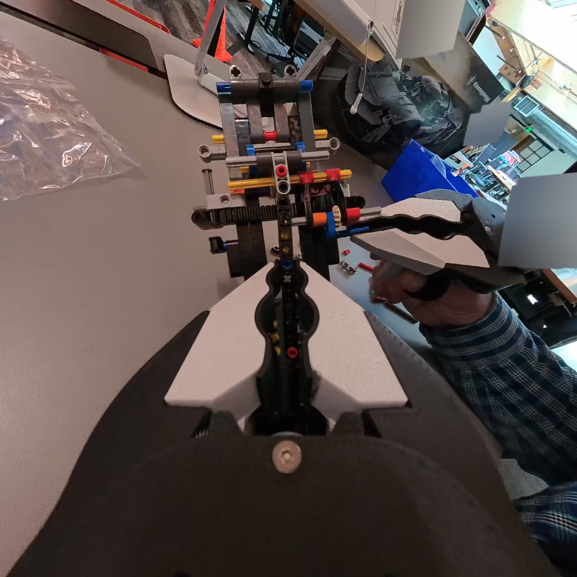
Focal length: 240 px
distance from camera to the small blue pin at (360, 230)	15.7 cm
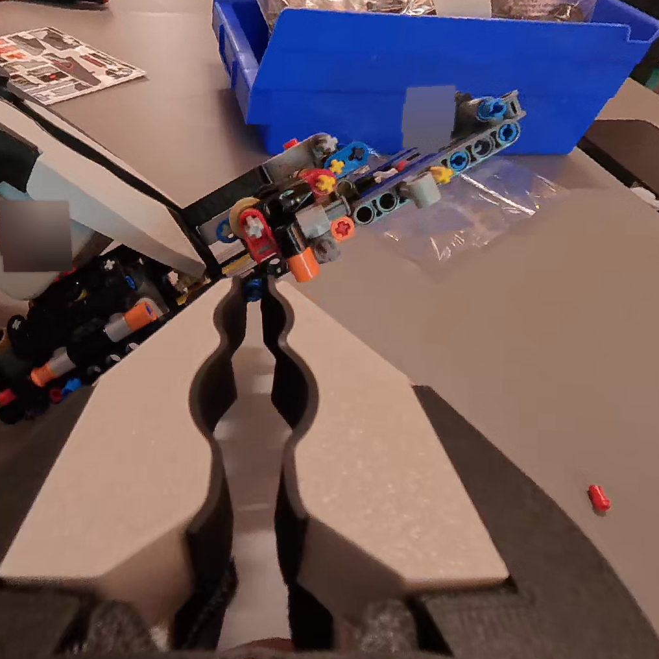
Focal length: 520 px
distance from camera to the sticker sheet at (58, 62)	44.9 cm
